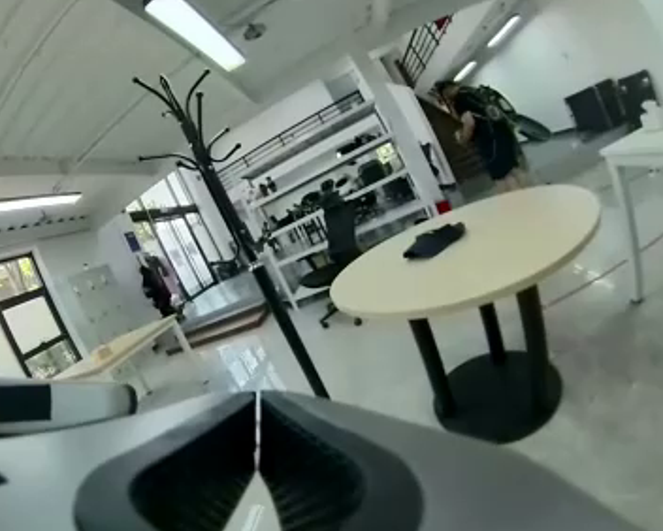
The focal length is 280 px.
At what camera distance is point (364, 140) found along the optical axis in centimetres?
316.4

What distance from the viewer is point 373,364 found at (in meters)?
1.842

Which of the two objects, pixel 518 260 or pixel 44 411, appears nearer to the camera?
pixel 44 411

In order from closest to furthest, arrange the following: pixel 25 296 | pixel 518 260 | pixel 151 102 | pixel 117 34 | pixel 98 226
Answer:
pixel 518 260 → pixel 117 34 → pixel 151 102 → pixel 25 296 → pixel 98 226

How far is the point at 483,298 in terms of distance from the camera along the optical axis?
0.608m

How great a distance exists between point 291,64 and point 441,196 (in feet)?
8.227

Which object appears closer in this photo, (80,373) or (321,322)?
(80,373)

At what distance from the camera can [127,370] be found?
3402 millimetres

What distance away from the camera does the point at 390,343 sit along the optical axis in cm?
199.8

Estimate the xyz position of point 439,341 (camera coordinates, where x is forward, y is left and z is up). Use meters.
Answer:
(1.768, -0.681, -0.468)

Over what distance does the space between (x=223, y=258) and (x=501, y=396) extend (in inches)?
208.19

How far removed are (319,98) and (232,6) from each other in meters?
7.105

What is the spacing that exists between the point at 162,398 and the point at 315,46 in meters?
4.481

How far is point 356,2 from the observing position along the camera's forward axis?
2488 millimetres

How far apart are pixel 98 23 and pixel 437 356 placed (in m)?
2.717

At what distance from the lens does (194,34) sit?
1408 millimetres

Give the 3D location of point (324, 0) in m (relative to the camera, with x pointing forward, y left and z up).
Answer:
(2.226, -0.087, 2.614)

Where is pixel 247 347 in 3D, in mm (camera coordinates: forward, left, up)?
(3018, 906, -930)

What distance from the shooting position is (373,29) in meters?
3.038

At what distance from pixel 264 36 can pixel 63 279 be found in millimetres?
4251

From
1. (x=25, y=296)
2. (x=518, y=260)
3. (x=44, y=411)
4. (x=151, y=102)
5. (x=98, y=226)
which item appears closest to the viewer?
(x=44, y=411)

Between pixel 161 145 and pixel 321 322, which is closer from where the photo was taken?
pixel 321 322

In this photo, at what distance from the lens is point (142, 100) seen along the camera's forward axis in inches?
84.56
